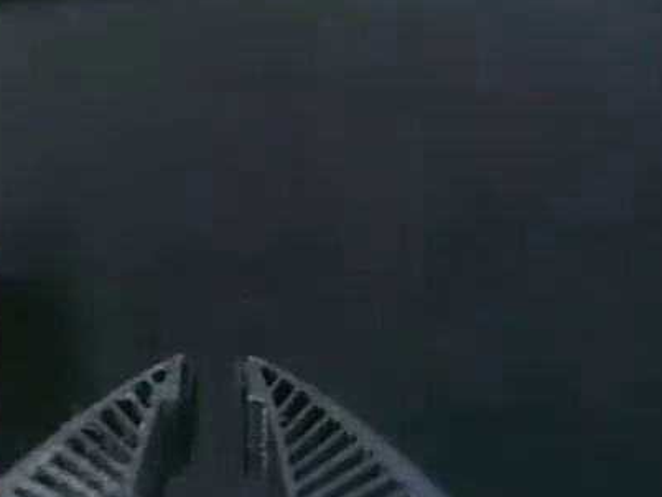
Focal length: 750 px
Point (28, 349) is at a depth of 23.7 cm.
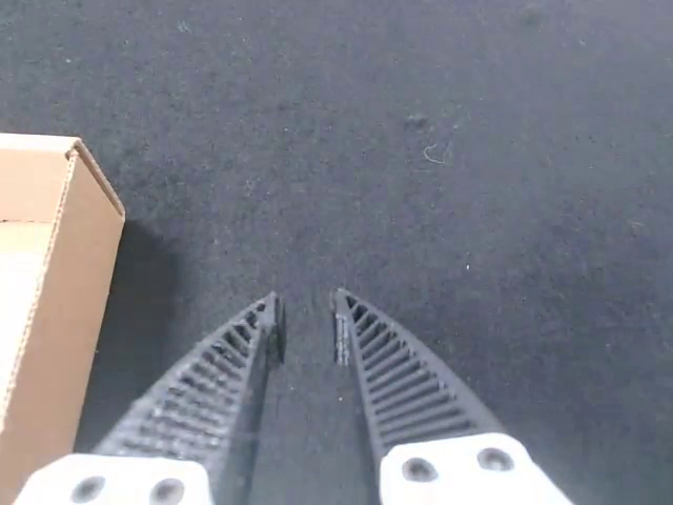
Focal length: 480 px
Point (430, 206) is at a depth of 21.1 cm.
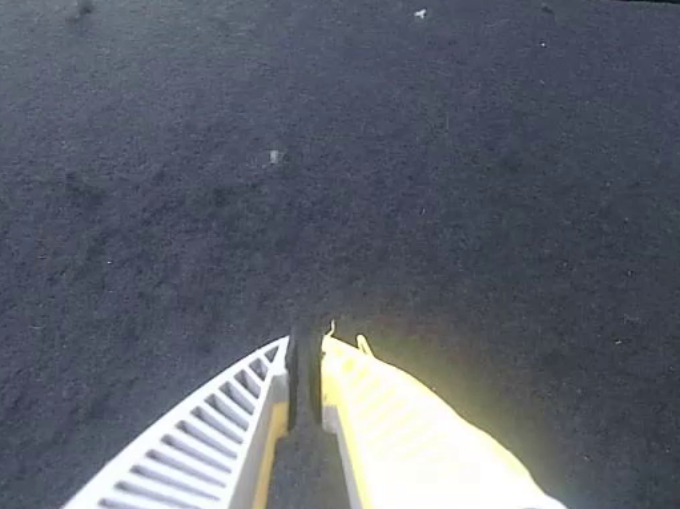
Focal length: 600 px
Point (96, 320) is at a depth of 25.5 cm.
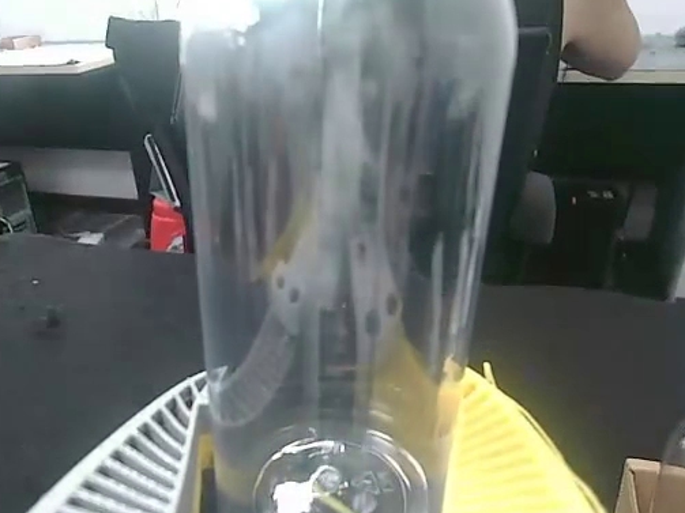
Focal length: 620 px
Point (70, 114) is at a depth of 186.8 cm.
